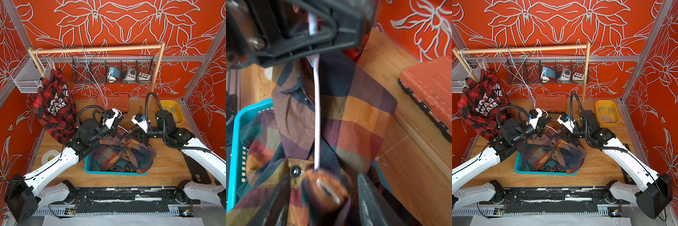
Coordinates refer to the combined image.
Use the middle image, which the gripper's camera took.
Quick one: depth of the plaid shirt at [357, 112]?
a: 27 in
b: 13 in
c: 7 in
c
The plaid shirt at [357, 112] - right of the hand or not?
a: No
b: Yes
b
